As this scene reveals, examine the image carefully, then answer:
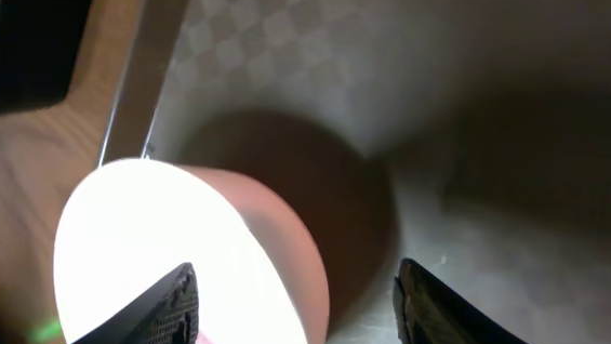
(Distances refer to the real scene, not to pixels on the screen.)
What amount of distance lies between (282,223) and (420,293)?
0.179 feet

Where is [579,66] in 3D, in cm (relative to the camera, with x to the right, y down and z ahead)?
(7.8, -3.0, 10.2)

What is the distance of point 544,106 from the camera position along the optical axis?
0.352 ft

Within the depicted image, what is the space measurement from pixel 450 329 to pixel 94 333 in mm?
63

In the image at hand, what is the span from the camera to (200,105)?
0.16 metres

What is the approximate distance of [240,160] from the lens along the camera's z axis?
6.06 inches

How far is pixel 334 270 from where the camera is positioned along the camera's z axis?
0.14 m

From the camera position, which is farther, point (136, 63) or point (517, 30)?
point (136, 63)

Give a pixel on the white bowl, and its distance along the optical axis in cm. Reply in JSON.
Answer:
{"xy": [154, 250], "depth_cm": 15.5}

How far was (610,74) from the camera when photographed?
0.10 meters

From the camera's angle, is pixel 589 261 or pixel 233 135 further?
pixel 233 135

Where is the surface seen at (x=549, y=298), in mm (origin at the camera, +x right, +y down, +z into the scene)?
(78, 40, 115)

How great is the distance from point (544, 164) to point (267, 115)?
9.8 centimetres

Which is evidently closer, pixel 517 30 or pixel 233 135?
pixel 517 30

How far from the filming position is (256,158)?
15.1 cm

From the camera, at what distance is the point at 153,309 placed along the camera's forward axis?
0.07 m

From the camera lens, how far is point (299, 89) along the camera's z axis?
0.14 m
